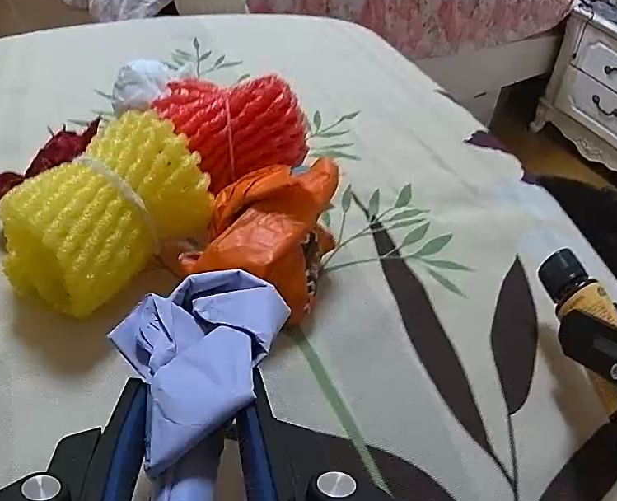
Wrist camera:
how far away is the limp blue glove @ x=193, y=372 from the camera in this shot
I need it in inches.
around 4.2 in

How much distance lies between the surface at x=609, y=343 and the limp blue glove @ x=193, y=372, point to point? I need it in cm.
around 14.3 cm

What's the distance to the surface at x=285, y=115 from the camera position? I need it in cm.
around 20.3 cm

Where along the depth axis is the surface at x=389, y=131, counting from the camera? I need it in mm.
around 304 mm

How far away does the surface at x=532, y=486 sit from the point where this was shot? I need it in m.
around 0.153 m

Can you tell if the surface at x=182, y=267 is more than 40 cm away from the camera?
no

